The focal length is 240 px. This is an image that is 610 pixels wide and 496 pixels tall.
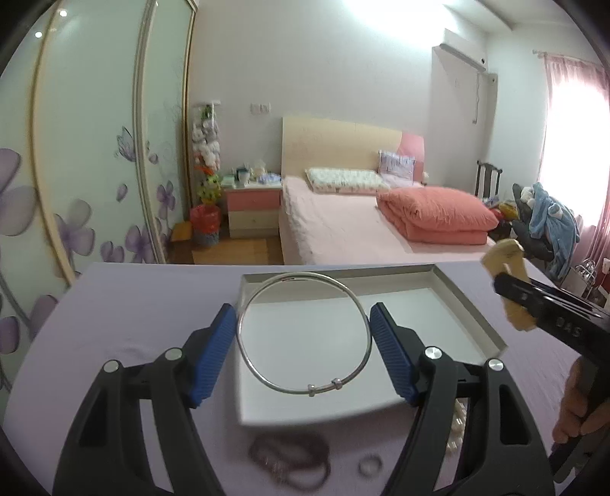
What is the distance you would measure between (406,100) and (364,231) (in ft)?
5.584

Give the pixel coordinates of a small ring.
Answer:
[370,466]

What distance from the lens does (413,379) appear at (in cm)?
6.6

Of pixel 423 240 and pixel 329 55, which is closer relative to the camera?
pixel 423 240

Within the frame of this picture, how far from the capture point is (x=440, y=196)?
1.204m

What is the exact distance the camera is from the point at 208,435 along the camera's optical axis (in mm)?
150

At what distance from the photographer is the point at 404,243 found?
117.1cm

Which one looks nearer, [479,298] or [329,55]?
[479,298]

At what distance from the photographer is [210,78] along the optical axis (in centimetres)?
154.5

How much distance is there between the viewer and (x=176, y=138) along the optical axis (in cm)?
156.4

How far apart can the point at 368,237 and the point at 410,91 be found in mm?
1845

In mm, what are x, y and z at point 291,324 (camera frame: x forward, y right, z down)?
(285, -16, 95)

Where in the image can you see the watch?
[514, 262]

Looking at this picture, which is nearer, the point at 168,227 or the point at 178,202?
the point at 168,227

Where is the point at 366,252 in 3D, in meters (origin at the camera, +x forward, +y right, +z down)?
(1.070, 0.293, 0.017)

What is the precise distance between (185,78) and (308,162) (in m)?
1.407

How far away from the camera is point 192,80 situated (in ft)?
4.974

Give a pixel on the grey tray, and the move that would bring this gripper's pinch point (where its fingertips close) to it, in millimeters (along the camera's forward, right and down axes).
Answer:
(469, 305), offset (151, 250, 51)

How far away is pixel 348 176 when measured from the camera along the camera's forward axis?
189.1cm

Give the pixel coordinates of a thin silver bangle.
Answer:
(359, 311)

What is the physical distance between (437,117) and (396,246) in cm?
195.4

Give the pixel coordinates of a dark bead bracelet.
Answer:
[294,458]
